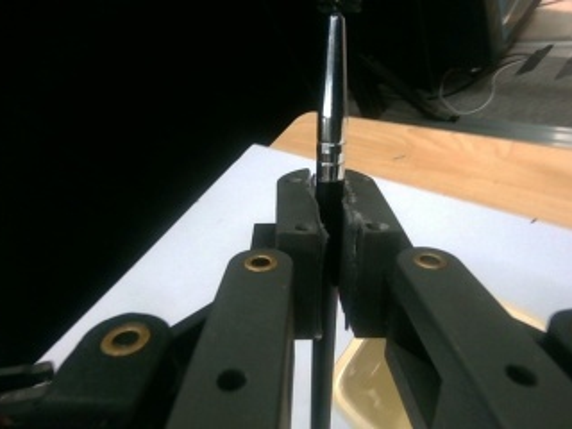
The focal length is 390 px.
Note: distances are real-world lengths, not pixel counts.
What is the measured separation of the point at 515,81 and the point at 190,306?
1554mm

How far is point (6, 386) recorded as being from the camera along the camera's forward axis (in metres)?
0.314

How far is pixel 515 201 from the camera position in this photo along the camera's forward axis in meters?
0.346

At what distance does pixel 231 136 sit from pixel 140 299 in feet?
2.411

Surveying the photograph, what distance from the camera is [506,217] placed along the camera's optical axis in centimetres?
31.6

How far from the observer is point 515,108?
137.1 centimetres

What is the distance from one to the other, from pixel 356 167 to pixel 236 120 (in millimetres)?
732

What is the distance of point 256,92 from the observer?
1180 mm

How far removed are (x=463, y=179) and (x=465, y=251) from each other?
0.105m

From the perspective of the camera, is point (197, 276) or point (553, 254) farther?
point (197, 276)

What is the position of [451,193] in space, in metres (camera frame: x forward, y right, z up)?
(0.385, 0.165, 0.021)

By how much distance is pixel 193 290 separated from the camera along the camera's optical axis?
0.438 metres

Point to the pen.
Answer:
(331, 108)

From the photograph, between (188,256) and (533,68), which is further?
(533,68)

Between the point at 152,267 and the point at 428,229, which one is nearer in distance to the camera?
the point at 428,229

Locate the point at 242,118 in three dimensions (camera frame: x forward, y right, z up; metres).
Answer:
(1.151, -0.129, 0.283)

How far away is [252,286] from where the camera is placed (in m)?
0.069

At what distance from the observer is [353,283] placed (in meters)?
0.085
